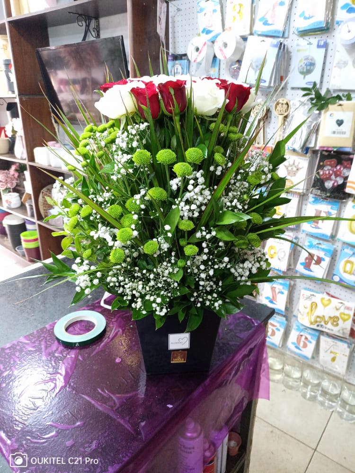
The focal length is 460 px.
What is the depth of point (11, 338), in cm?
99.4
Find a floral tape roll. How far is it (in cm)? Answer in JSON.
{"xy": [83, 337], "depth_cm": 97.7}
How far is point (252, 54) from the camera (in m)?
1.517
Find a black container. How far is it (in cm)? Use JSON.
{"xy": [176, 345], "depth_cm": 87.3}
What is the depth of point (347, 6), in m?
1.344
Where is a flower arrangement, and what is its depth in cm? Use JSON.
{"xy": [170, 199], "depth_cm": 78.4}
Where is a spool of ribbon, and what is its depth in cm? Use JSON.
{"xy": [229, 46], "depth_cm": 154.2}
